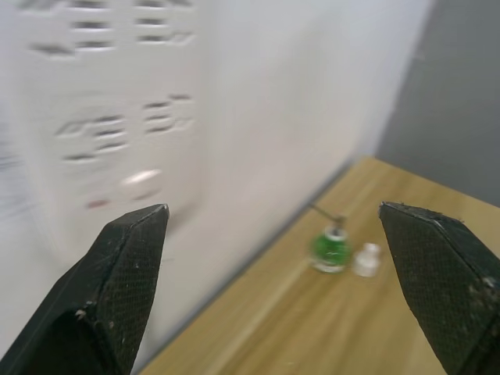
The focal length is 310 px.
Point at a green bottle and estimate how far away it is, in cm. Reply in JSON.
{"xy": [330, 250], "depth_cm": 36.6}
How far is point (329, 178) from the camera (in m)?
0.540
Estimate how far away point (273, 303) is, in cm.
34.3
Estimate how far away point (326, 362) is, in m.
0.297
